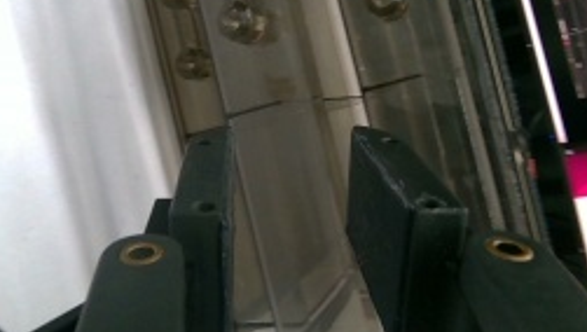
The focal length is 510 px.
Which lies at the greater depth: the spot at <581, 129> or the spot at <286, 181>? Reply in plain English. The spot at <581, 129> is the more distant one.
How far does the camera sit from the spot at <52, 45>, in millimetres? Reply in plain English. Around 141 mm.
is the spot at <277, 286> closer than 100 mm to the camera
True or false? False.
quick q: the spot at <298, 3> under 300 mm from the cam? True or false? True.
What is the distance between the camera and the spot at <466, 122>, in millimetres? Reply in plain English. 149 mm.
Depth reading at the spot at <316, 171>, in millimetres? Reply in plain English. Approximately 138 mm.
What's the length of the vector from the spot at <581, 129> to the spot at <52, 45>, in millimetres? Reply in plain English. Roughly 1175 mm in a straight line.
